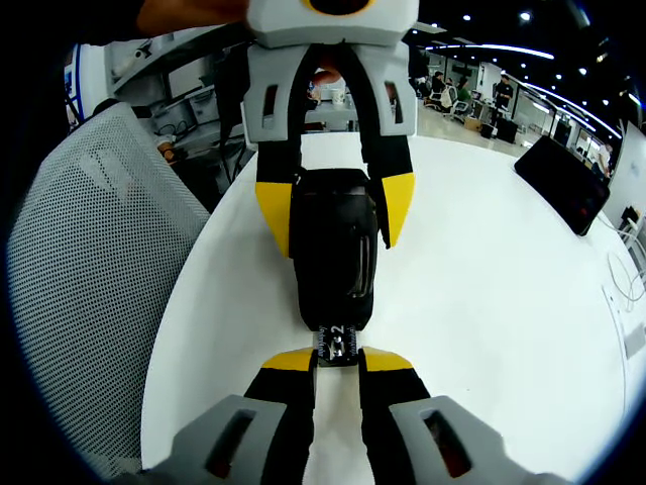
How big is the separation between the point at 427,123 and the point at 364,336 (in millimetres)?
3980

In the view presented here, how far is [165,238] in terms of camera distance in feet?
0.61

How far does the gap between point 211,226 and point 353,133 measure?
0.35m

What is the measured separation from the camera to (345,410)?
0.10 metres

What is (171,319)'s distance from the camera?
0.14 m

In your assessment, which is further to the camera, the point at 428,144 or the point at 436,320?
the point at 428,144

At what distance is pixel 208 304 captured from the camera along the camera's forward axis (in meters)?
0.15

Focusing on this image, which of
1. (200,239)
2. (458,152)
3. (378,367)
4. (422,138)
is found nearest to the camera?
(378,367)

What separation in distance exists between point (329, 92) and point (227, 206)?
0.98 metres

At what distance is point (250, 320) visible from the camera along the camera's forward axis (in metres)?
0.14

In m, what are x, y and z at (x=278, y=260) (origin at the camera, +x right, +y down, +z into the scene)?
(-0.046, 0.011, 0.183)

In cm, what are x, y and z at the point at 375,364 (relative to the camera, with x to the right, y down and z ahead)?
(2.0, 5.2, 8.5)

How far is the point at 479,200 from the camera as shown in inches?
9.52

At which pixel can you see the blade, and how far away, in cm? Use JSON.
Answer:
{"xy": [337, 345], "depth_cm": 12.0}

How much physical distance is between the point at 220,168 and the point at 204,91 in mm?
492

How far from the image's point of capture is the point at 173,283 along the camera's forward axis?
0.618ft

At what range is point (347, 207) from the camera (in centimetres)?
9.7

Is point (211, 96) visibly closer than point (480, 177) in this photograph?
No
